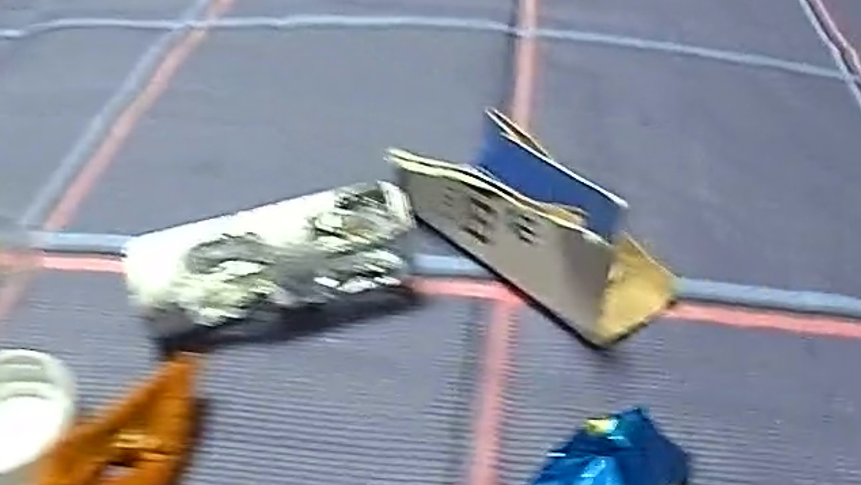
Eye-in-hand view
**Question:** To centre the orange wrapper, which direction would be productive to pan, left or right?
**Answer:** left

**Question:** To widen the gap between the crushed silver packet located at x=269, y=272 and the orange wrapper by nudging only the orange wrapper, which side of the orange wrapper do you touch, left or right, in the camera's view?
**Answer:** right

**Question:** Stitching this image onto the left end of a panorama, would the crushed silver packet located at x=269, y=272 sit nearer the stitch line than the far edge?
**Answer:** no

